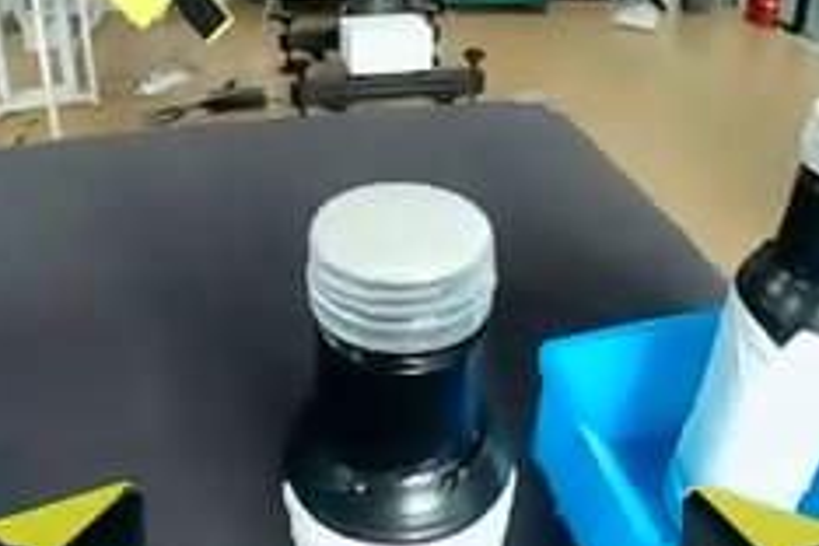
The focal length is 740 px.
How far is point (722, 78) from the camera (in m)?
3.146
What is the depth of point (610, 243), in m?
0.528
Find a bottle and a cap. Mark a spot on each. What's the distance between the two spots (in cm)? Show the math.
Bottle: at (397, 470), depth ≈ 16.9 cm
Cap: at (397, 246), depth ≈ 15.0 cm
Offset across the image ≈ 5.3 cm
Depth offset = 16.9 - 15.0 = 1.9 cm
Straight-line distance = sqrt(offset across the image^2 + depth offset^2) = sqrt(5.3^2 + 1.9^2) = 5.6 cm
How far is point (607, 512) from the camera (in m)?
0.270
